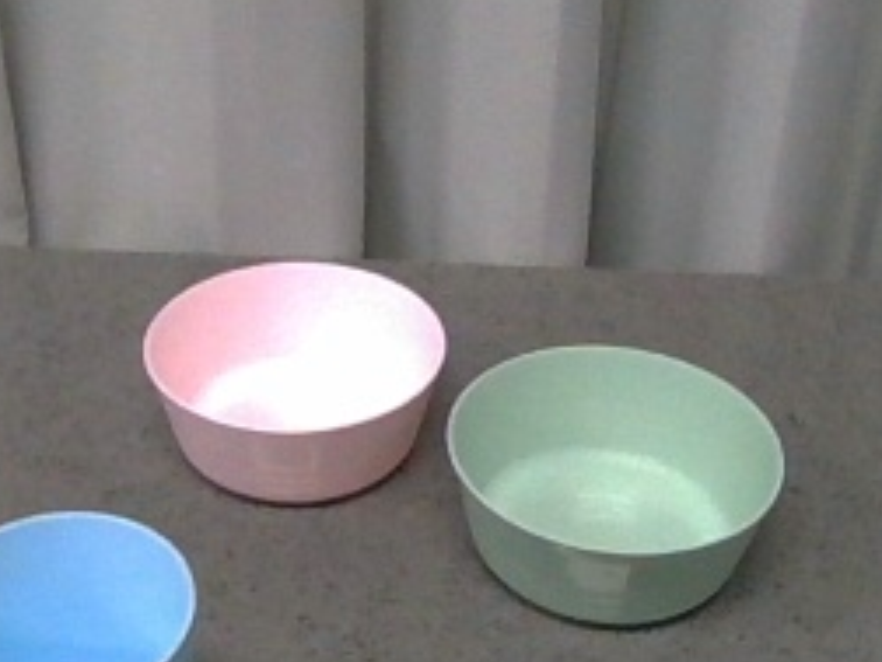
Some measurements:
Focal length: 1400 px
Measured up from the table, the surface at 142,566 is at 0.070 m.
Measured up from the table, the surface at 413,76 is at 0.092 m.
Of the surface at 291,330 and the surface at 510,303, the surface at 510,303 is lower.
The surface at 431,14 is 0.125 m above the table.
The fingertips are 0.279 m off the table.
